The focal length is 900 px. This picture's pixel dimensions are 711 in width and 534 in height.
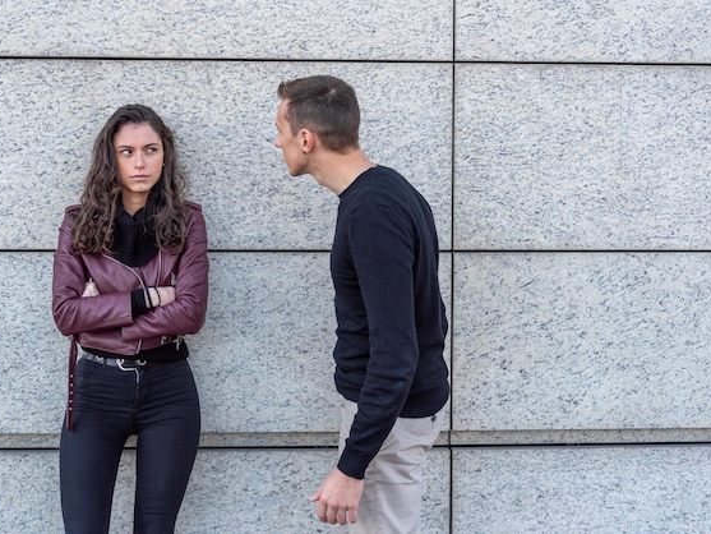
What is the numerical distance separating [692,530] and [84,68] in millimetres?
3642

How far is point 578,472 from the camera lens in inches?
172

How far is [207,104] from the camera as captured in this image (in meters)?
4.15

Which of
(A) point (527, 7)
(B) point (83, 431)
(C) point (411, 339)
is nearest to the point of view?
(C) point (411, 339)

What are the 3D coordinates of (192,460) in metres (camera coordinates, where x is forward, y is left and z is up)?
(3.71, 0.67, -0.79)

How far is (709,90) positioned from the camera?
4.29 m

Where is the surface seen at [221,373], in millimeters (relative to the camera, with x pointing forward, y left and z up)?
(4238, 629, -501)

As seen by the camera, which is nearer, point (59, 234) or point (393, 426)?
point (393, 426)

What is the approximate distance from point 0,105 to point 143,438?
1692 millimetres

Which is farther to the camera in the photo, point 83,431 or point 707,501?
point 707,501

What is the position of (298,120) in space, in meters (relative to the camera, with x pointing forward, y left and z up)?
(2.90, 0.18, 0.47)

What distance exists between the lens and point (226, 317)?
13.9 feet

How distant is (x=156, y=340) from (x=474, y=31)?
79.8 inches

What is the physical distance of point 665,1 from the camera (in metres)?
4.26

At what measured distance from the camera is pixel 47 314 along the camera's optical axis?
4175 millimetres

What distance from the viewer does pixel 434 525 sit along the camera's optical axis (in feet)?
14.2

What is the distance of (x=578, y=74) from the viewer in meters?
4.25

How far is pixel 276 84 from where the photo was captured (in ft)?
13.6

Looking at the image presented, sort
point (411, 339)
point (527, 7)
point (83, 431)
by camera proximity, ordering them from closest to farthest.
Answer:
point (411, 339), point (83, 431), point (527, 7)

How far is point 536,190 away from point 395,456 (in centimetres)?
178

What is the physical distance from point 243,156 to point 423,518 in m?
1.92

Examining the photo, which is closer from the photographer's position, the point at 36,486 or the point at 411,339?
the point at 411,339

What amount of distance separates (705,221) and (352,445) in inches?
97.4
